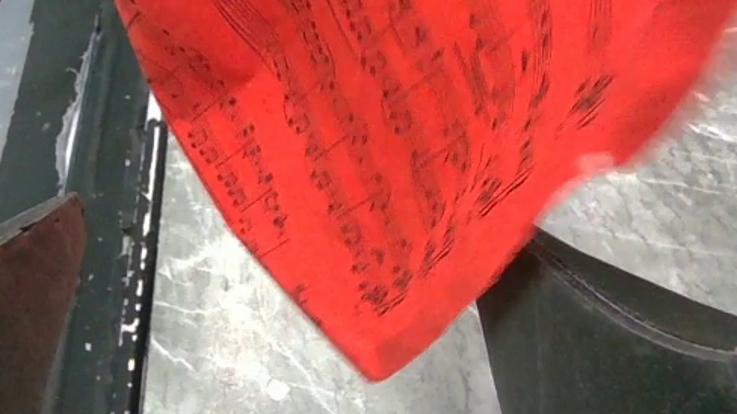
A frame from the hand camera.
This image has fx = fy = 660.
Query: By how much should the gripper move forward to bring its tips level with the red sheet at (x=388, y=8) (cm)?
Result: Roughly 6.7 cm.
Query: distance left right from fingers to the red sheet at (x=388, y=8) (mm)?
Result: That's 32 mm to the right.
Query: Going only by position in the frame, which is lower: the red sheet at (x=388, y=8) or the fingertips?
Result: The fingertips are lower in the frame.
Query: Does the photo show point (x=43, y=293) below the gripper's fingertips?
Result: Yes.
